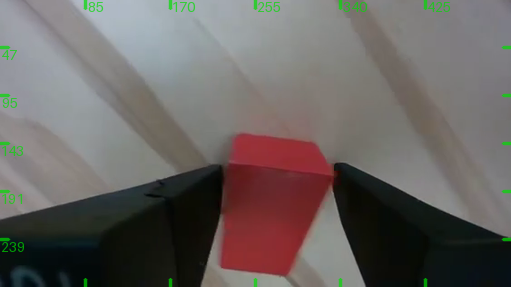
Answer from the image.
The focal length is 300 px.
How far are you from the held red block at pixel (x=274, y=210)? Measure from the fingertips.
15 millimetres
